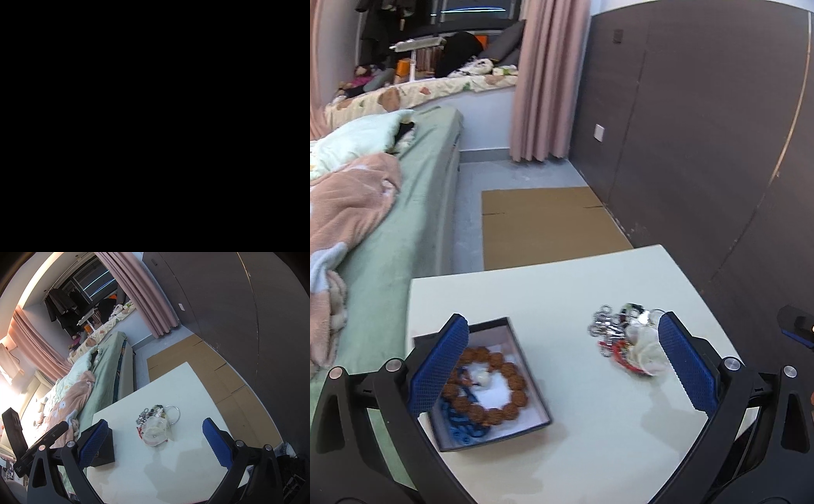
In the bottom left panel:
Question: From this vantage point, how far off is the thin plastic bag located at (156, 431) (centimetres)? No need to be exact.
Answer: Close to 26 centimetres.

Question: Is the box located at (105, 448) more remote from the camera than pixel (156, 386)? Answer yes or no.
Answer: no

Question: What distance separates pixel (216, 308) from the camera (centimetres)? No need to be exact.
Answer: Close to 54 centimetres.

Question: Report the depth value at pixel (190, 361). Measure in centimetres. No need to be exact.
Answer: Approximately 105 centimetres.

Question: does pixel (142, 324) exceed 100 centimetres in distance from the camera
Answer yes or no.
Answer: yes

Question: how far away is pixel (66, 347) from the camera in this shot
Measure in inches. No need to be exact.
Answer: About 75 inches from the camera.

